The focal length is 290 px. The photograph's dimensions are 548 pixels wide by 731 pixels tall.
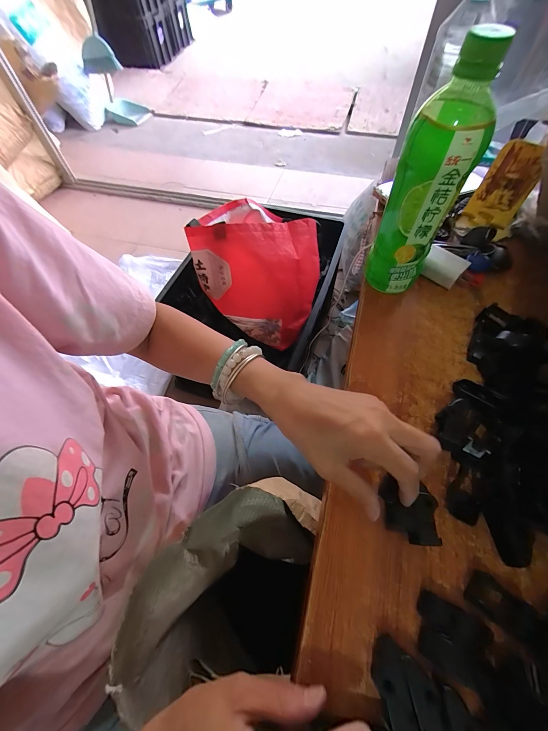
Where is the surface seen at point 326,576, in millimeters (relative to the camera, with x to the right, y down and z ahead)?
(40, 162, 220)

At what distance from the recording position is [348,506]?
0.24 meters

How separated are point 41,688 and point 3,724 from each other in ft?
0.09

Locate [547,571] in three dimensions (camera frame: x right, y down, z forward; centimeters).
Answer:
(20.5, 15.5, 21.6)

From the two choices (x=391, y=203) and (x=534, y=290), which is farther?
(x=534, y=290)

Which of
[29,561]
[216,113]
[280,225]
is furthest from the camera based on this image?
[216,113]

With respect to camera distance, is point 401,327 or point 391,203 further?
point 401,327

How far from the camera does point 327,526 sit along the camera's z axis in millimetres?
237

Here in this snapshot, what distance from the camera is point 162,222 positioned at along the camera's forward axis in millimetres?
1568

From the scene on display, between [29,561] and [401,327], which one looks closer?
[29,561]

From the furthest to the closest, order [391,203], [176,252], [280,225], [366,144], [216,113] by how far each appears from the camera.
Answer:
[216,113] → [366,144] → [176,252] → [280,225] → [391,203]

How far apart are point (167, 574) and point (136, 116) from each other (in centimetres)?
279.7

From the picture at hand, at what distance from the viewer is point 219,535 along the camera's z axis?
14.27 inches

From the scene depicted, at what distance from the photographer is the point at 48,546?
17.0cm

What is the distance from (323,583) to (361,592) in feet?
0.09

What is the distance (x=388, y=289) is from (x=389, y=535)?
26.1 cm

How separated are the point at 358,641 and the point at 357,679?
0.064 ft

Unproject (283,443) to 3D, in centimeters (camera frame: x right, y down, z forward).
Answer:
(1.5, 11.6, 42.6)

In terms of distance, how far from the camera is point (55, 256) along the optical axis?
8.01 inches

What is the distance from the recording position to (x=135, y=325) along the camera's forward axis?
274 mm

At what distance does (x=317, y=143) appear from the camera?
191.4 centimetres

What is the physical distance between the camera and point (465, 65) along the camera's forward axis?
19.2 cm

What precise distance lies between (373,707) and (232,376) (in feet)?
0.81
